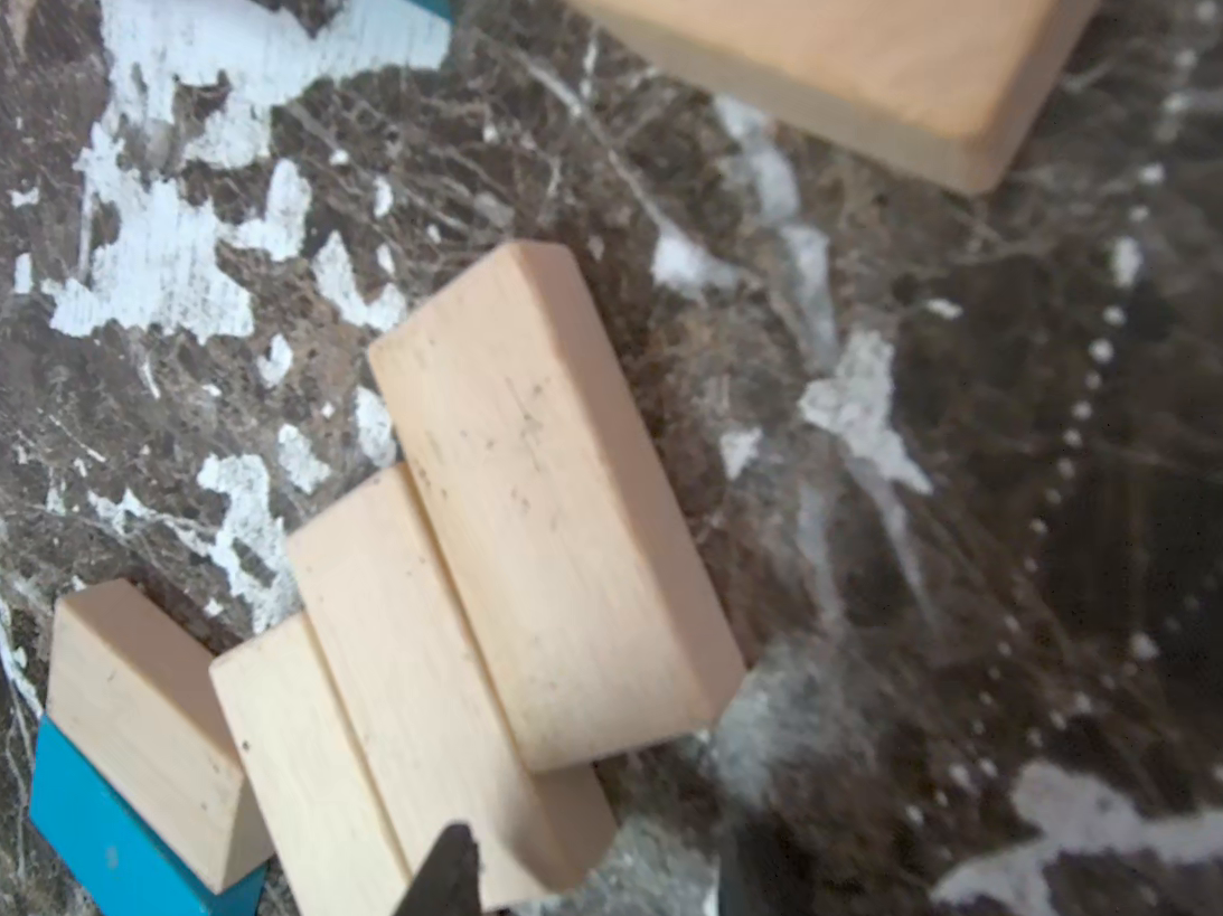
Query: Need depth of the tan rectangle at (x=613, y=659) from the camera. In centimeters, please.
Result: approx. 9.2 cm
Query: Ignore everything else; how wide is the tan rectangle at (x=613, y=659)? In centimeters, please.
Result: approx. 3.1 cm
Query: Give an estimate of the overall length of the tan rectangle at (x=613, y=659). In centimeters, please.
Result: approx. 5.9 cm
